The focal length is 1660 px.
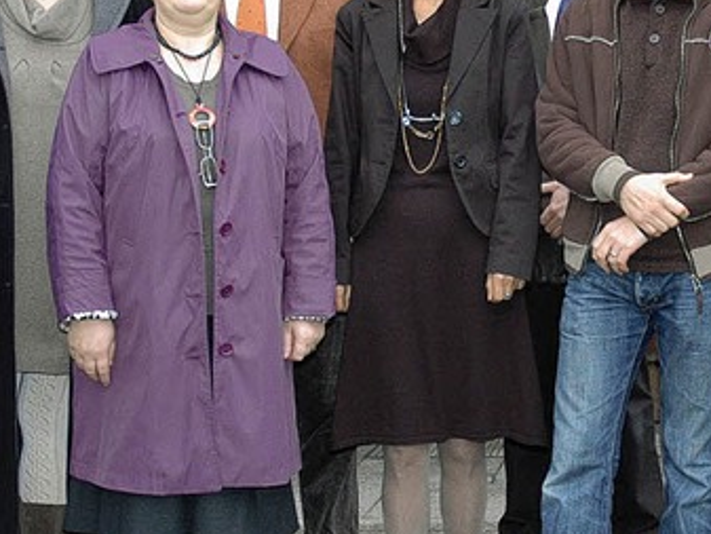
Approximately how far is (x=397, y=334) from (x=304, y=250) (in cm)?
37

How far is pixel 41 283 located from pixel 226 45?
75cm

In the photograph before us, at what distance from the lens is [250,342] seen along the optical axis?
368 centimetres

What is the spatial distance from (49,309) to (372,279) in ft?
2.56

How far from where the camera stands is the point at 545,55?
449 cm

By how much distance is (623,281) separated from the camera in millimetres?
3767

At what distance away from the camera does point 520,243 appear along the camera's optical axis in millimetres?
3957

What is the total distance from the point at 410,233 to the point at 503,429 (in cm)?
53

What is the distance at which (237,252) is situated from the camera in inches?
144

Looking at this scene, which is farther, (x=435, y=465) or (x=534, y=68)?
(x=435, y=465)

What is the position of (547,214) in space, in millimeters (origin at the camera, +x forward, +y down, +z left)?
(4356, -139, -505)

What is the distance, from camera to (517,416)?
403cm

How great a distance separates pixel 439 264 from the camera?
403 cm

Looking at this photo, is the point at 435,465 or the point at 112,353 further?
the point at 435,465

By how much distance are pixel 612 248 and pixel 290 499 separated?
0.93m

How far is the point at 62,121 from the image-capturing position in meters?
3.71

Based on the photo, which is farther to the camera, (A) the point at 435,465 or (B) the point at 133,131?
(A) the point at 435,465

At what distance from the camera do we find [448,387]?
13.2 ft

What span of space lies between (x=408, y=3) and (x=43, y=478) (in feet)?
4.84

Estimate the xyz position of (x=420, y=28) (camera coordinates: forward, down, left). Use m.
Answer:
(4.09, -0.59, -0.16)

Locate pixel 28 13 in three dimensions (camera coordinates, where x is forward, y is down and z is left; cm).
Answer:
(398, -61, 78)
